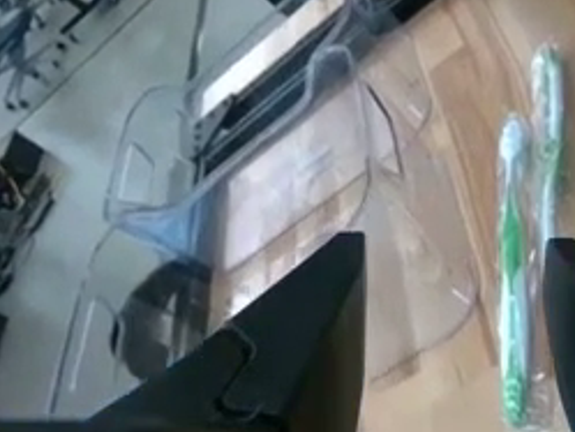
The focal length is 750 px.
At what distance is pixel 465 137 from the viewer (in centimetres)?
49.1

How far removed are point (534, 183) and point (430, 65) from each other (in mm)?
190

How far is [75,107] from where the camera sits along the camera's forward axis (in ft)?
16.133

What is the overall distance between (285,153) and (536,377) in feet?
1.177

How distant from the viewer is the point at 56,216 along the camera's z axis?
161.48 inches

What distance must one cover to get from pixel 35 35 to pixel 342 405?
636.9cm

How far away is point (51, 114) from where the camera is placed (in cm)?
525.0

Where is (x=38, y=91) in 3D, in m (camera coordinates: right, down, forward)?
(-1.785, -0.919, 5.665)

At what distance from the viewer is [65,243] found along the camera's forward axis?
3.776 meters

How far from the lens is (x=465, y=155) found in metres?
0.480

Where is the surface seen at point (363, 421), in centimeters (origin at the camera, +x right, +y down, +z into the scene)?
(4.4, 11.4, 42.4)

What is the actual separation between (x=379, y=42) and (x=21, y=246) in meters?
3.858

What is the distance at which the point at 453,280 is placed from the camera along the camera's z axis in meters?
0.429

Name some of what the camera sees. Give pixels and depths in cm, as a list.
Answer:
- green toothbrushes [516, 248]: 39.0 cm

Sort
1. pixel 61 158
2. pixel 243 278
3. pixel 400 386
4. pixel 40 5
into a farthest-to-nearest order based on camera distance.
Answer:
pixel 40 5 > pixel 61 158 > pixel 243 278 > pixel 400 386

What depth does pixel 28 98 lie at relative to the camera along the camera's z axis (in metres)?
5.718

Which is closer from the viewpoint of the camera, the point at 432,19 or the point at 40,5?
the point at 432,19

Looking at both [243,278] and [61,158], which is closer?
[243,278]
